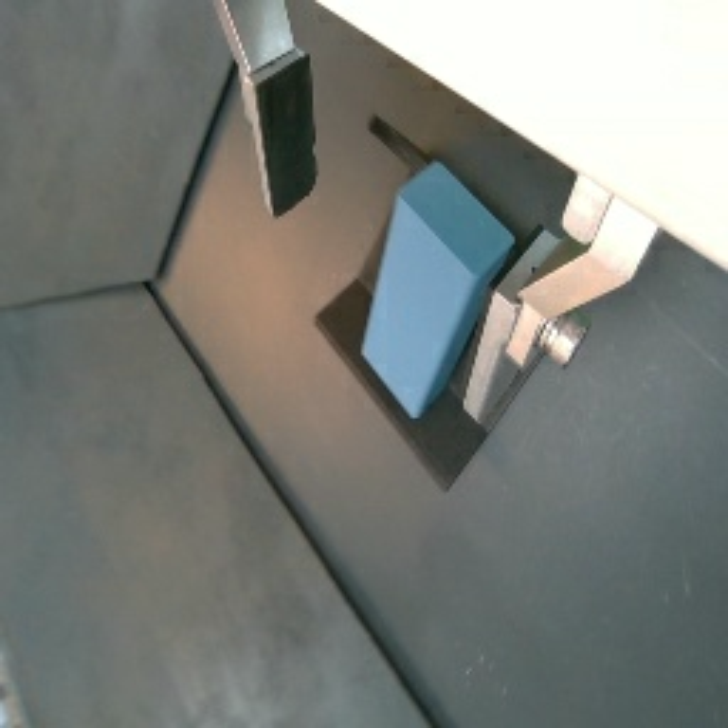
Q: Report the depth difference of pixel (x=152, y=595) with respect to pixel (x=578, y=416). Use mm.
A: 73mm
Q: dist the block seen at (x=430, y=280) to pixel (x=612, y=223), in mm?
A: 130mm
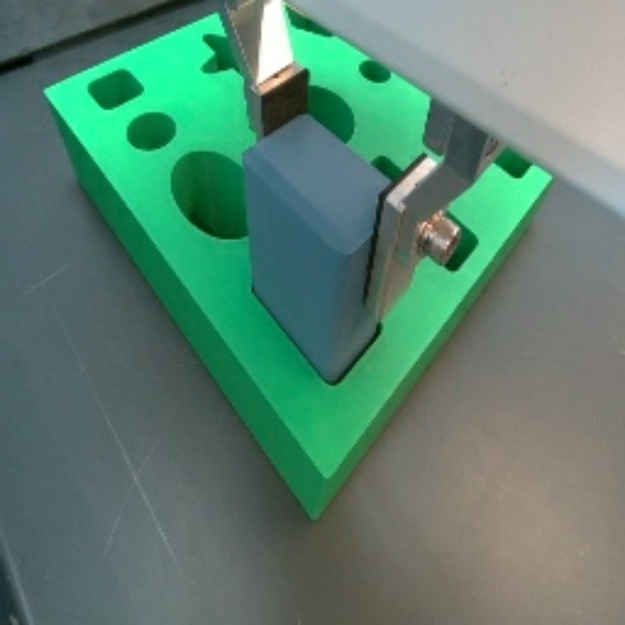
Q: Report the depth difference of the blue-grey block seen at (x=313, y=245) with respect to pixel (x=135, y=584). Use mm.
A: -35mm
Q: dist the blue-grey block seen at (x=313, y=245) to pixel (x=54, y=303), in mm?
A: 171mm
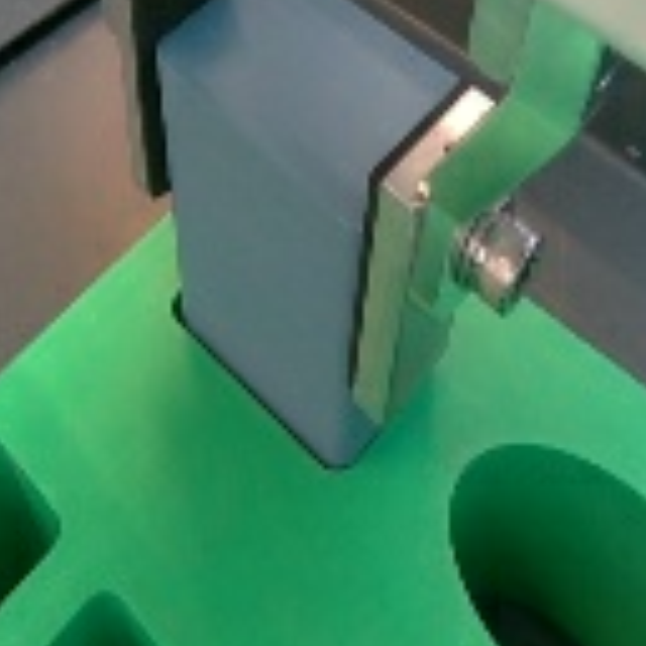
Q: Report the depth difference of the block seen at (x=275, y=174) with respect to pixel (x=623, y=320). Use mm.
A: -111mm
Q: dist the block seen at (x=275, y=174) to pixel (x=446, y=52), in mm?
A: 192mm
